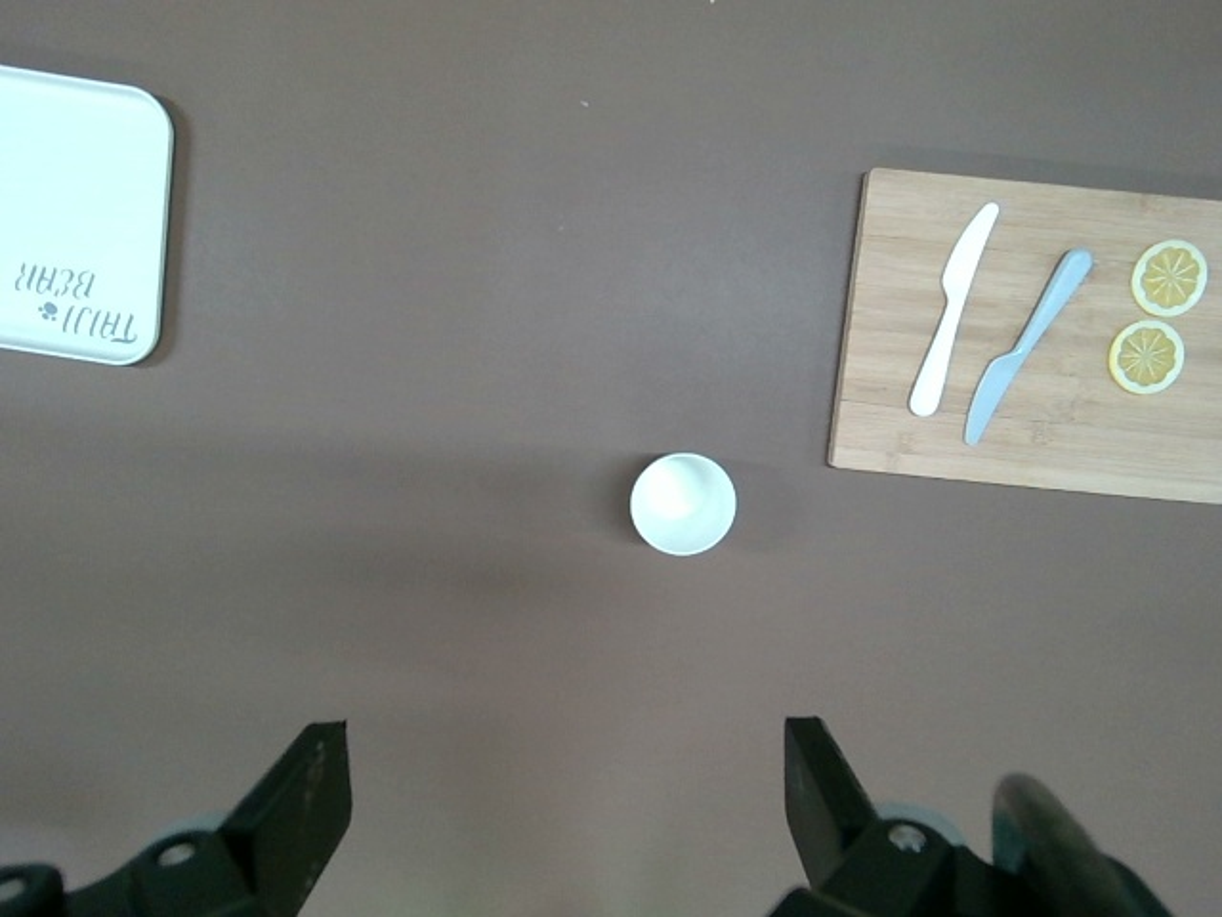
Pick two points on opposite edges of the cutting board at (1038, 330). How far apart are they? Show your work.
Actual size ≈ 23.9 cm
Opposite edges: (1024, 484), (1053, 185)
Size in pixels = √((1053 − 1024)² + (484 − 185)²) = 300 px
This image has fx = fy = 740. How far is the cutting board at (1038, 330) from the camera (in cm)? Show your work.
Depth = focal length × actual size / size in pixels = 740 × 23.9 / 300 = 59.0 cm
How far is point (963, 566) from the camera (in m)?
0.630
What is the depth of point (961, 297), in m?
0.589
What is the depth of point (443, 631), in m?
0.642
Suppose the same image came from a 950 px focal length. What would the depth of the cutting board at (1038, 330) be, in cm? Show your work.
Depth = focal length × actual size / size in pixels = 950 × 23.9 / 300 = 75.7 cm
